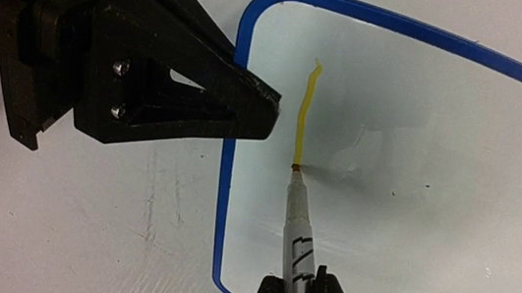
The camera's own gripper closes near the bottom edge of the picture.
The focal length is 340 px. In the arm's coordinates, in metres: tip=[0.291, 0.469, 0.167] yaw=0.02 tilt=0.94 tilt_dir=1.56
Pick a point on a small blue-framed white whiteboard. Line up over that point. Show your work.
Small blue-framed white whiteboard: at (433, 159)
Where the gripper would land: (293, 284)
Gap right in the image ≈ 0.052 m
Gap up in the image ≈ 0.046 m
Image right, in the arm's axes = (cos(yaw), sin(yaw)) = (cos(0.02), sin(0.02)) = (1.000, 0.020)
Image up, in the arm's axes = (-sin(yaw), cos(yaw)) = (-0.020, 1.000)
Move = gap right × image right + gap up × image up = 0.052 × (1.000, 0.020) + 0.046 × (-0.020, 1.000) = (0.051, 0.047) m
New position = tip + move = (0.291, 0.469) + (0.051, 0.047) = (0.342, 0.516) m
Length of the move = √(0.051² + 0.047²) = 0.069 m
Already lined up (within 0.02 m)? 0.069 ≥ 0.02, so no
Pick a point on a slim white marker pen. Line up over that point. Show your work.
Slim white marker pen: at (297, 227)
Where the gripper would land: (293, 284)
Gap right in the image ≈ -0.003 m
Gap up in the image ≈ 0.021 m
Image right, in the arm's axes = (cos(yaw), sin(yaw)) = (cos(0.02), sin(0.02)) = (1.000, 0.020)
Image up, in the arm's axes = (-sin(yaw), cos(yaw)) = (-0.020, 1.000)
Move = gap right × image right + gap up × image up = -0.003 × (1.000, 0.020) + 0.021 × (-0.020, 1.000) = (-0.003, 0.021) m
New position = tip + move = (0.291, 0.469) + (-0.003, 0.021) = (0.288, 0.490) m
Length of the move = √((-0.003)² + 0.021²) = 0.021 m
Already lined up (within 0.02 m)? 0.021 ≥ 0.02, so no
